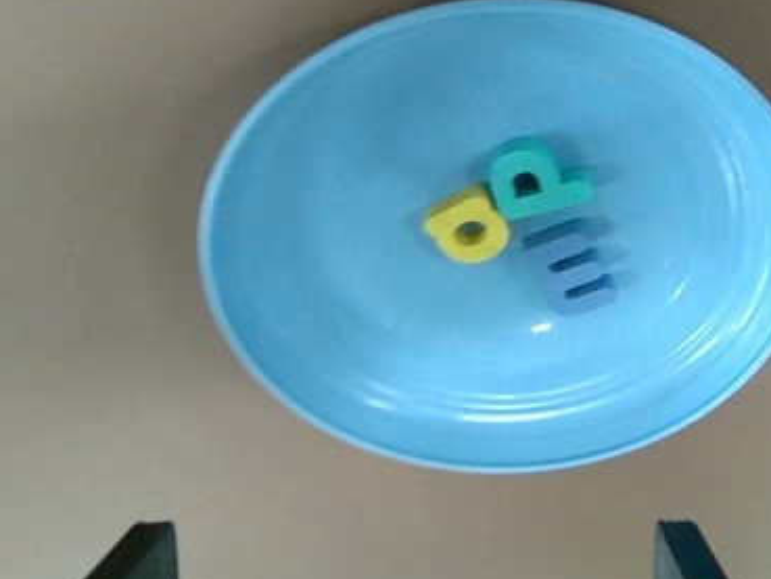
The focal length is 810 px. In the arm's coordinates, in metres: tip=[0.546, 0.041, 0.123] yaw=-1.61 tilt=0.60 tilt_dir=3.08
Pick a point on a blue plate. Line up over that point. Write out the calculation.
Blue plate: pixel (437, 360)
Going straight down, the gripper lands at: (438, 179)
Error right in the image: about -0.004 m
Error up in the image: about -0.079 m
Image right, in the arm's axes = (cos(yaw), sin(yaw)) = (cos(-1.61), sin(-1.61)) = (-0.039, -0.999)
Image up, in the arm's axes = (-sin(yaw), cos(yaw)) = (0.999, -0.039)
Move = error right * image right + error up * image up = -0.004 * (-0.039, -0.999) + (-0.079) * (0.999, -0.039) = (-0.079, 0.007) m
Target = tip + move = (0.546, 0.041) + (-0.079, 0.007) = (0.467, 0.048) m
Distance to move = sqrt((-0.079)^2 + 0.007^2) = 0.079 m
Lined up already (within 0.02 m)? 0.079 >= 0.02, so no
